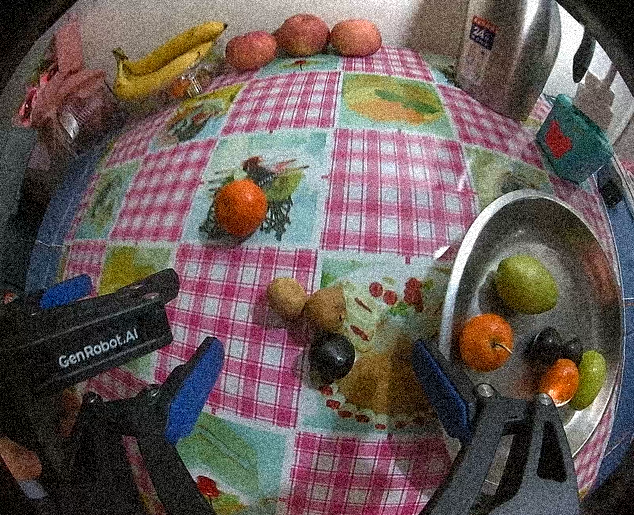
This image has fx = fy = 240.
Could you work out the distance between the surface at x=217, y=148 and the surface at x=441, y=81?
0.29 m

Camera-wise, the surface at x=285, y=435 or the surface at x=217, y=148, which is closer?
The surface at x=285, y=435

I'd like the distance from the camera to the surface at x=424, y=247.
0.16 m

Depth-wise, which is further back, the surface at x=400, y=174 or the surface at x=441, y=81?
The surface at x=441, y=81

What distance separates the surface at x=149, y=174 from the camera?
0.22 m

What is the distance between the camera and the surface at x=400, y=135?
0.19 m

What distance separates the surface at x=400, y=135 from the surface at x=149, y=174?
0.28 m

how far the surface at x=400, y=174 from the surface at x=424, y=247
0.06 m

